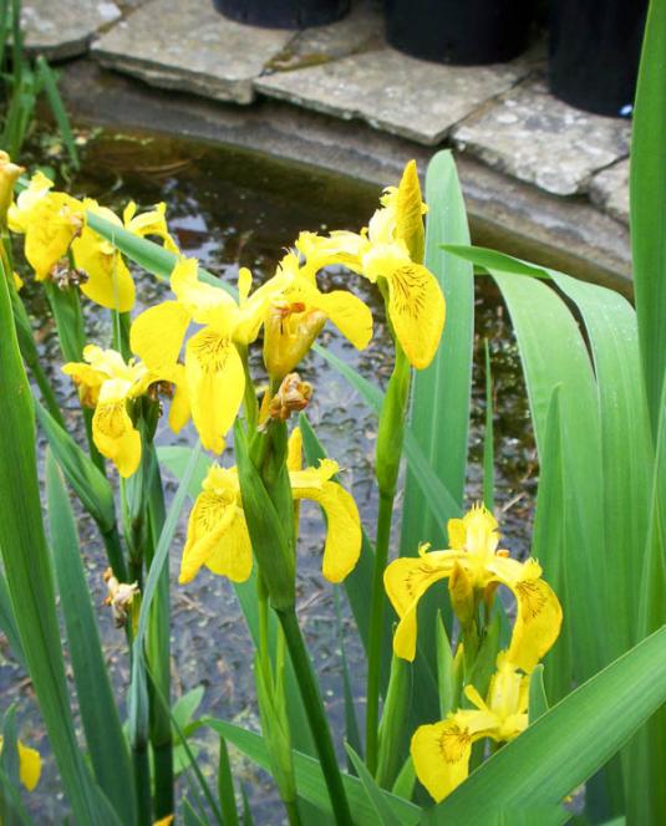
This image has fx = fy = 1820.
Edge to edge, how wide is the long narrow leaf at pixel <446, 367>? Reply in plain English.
Around 4 centimetres, I'd say.
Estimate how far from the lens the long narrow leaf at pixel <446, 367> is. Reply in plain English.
Roughly 144 centimetres.
